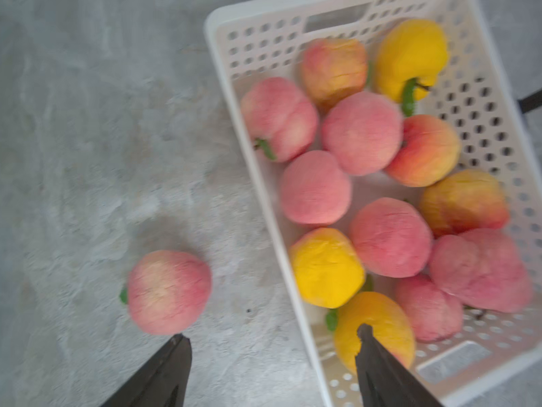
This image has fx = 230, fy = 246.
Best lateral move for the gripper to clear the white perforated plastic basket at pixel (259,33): right.
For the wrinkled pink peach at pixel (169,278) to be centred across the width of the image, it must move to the right.
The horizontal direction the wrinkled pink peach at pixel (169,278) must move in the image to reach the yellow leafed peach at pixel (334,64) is right.
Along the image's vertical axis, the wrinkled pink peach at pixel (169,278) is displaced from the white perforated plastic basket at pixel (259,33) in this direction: down.
